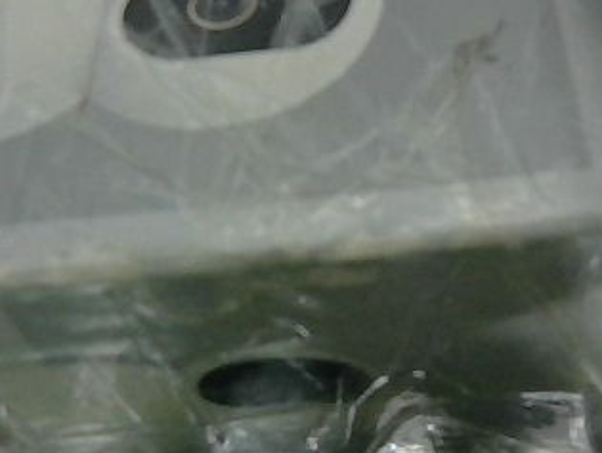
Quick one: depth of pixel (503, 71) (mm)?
I'd say 96 millimeters.
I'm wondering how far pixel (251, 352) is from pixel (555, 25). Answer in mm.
Roughly 52 millimeters in a straight line.
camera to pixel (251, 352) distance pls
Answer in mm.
109 millimeters, roughly.
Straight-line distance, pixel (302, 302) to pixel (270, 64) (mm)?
Roughly 27 millimeters.
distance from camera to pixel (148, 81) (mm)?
It's 105 millimeters away.
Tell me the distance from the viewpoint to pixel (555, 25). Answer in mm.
Roughly 97 millimeters.
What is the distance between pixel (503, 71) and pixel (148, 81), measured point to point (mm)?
About 41 millimeters apart.
